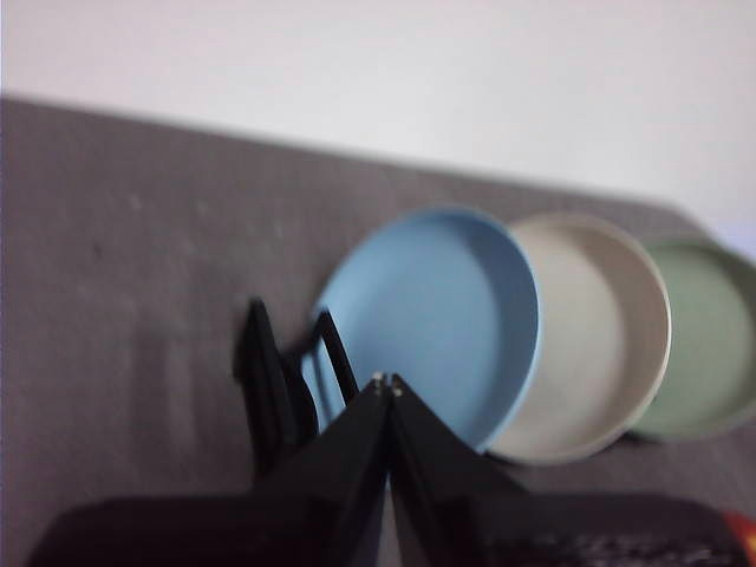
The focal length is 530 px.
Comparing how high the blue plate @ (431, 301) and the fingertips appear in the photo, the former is higher.
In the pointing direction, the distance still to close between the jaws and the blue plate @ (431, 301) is 0.265 m.
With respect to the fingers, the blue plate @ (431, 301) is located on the right.
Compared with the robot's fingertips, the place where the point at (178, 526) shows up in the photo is lower.
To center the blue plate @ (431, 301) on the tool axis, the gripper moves 0.032 m right and 0.081 m down.
